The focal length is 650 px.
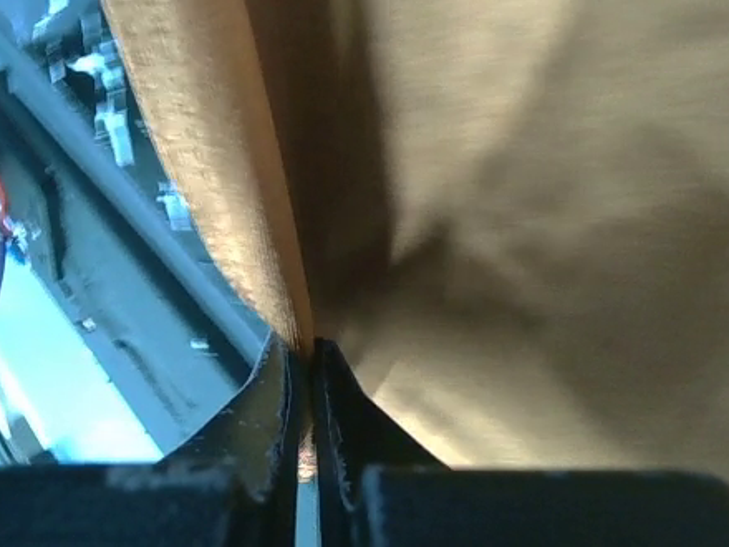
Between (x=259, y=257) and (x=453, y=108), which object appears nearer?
(x=453, y=108)

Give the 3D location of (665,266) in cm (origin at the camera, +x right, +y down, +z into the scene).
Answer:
(4.1, -0.1, 9.2)

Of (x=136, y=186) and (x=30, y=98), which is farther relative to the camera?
(x=30, y=98)

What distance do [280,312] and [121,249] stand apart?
14.1cm

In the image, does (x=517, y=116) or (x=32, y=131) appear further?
(x=32, y=131)

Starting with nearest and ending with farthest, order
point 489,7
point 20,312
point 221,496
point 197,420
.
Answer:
point 221,496 < point 489,7 < point 197,420 < point 20,312

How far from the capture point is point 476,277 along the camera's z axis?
4.66 inches

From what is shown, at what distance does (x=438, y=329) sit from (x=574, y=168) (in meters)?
0.047

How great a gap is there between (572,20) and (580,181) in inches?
0.88

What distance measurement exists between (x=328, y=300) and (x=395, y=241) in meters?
0.028

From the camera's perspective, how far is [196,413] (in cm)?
26.1

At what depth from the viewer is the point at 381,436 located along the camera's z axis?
8.7 cm

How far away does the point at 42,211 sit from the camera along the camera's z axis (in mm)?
285

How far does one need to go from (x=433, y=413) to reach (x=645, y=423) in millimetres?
47

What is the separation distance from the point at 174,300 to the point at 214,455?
0.534 ft

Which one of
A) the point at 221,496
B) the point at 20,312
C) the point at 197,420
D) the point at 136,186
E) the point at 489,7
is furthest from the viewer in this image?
the point at 20,312

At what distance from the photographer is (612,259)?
0.098m

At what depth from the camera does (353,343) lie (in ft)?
0.493

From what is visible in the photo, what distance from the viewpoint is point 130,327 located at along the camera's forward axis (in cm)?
27.7

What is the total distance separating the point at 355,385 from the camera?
0.357 ft

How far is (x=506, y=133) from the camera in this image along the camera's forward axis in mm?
101

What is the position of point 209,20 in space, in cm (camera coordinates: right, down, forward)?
(-2.8, -4.5, 11.4)

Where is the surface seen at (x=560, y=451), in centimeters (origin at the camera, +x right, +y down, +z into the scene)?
(3.6, 3.3, 12.1)
